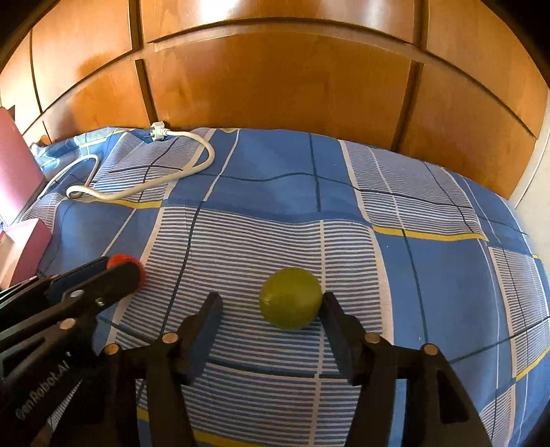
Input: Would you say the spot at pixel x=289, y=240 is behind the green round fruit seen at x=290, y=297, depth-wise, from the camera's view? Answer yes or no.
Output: Yes.
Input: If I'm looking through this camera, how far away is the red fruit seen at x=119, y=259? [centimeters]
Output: Looks like 10.7 centimeters.
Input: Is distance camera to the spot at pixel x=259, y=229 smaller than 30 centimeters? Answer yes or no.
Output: Yes.
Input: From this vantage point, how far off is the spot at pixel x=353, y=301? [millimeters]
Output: It's roughly 116 millimeters from the lens.
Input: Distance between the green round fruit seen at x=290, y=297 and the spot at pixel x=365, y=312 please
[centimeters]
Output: 4.9 centimeters
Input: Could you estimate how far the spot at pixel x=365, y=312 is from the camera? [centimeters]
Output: The depth is 11.1 centimeters.
